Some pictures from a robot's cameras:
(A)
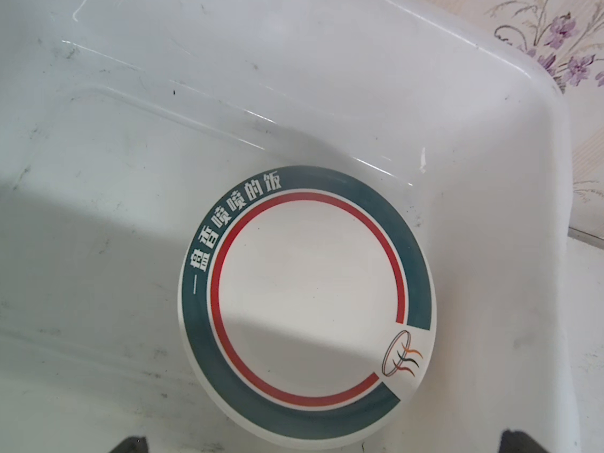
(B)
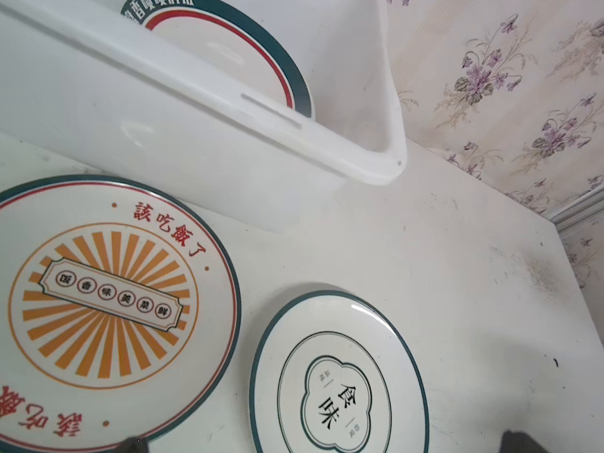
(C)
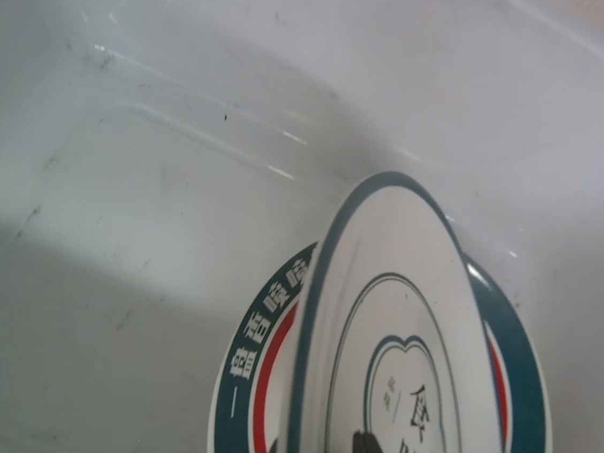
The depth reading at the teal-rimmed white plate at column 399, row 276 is 14 cm.
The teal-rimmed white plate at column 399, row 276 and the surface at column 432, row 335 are 3 cm apart.
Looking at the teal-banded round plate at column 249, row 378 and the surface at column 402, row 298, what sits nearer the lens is the surface at column 402, row 298.
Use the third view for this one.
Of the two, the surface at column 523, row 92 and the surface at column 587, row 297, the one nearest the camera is the surface at column 523, row 92.
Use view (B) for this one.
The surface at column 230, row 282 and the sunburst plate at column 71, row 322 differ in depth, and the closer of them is the sunburst plate at column 71, row 322.
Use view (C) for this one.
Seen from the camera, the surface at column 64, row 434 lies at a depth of 19 cm.
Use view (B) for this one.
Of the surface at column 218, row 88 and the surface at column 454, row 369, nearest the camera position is the surface at column 218, row 88.
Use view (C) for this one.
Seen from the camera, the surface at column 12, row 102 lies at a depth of 24 cm.
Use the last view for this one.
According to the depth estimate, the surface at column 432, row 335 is 15 cm from the camera.
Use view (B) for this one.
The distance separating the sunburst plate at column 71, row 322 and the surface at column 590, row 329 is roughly 79 cm.
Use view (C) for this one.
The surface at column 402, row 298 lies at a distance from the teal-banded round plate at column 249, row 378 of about 8 cm.
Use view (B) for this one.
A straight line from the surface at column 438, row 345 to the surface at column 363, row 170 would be 26 cm long.
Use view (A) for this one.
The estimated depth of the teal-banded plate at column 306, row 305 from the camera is 25 cm.
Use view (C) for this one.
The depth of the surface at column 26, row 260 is 22 cm.
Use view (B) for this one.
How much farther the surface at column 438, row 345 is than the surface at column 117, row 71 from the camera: 19 cm.
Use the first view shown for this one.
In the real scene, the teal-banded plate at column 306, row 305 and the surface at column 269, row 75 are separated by 19 cm, point to point.
